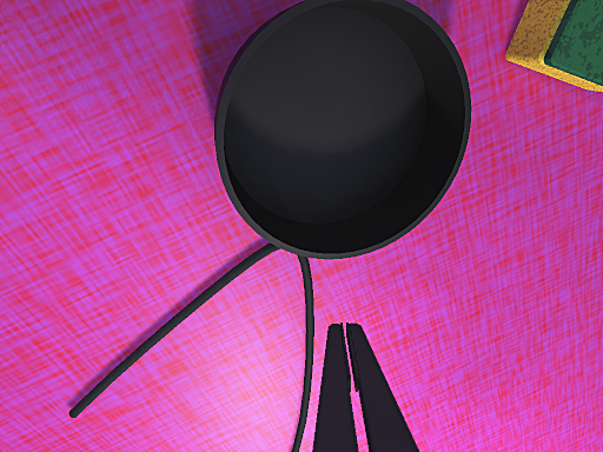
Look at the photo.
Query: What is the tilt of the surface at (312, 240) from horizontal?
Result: 88°
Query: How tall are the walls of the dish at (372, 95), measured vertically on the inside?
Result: 1.2 in
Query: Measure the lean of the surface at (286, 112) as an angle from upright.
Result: 90°
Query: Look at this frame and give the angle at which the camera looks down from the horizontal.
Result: 61°
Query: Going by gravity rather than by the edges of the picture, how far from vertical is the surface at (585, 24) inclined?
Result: 90°
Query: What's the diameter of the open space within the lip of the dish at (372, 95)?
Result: 4.0 in
